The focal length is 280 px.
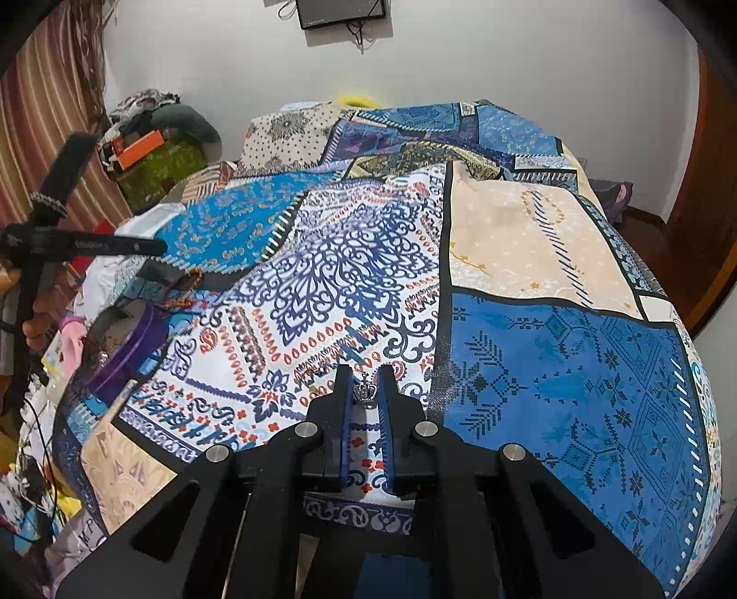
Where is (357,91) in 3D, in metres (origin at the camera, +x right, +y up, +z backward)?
(-0.007, 1.062, -1.129)

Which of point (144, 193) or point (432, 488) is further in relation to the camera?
point (144, 193)

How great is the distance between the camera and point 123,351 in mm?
168

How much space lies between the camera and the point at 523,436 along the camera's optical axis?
0.096m

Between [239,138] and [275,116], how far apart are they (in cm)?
112.7

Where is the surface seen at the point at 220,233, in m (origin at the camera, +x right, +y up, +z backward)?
(-0.168, 0.087, -0.309)

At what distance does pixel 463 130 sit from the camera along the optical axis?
1.775 ft

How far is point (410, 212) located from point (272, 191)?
0.253 metres

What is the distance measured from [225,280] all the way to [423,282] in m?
0.190

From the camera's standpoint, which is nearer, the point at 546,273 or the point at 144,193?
the point at 546,273

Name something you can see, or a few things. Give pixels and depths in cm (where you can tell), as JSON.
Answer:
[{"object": "patchwork bedspread", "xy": [576, 383], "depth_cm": 11.0}, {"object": "small silver crown-shaped ring", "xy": [366, 395]}, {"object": "purple-rimmed container", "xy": [125, 346], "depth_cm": 16.9}]

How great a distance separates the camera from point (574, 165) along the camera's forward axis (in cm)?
42.2

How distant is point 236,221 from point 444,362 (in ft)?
0.989

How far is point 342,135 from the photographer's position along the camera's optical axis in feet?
1.831

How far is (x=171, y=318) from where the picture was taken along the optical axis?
0.760 ft

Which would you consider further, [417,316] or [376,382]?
[417,316]

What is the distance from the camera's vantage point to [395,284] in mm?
163

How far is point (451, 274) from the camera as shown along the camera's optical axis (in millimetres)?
169
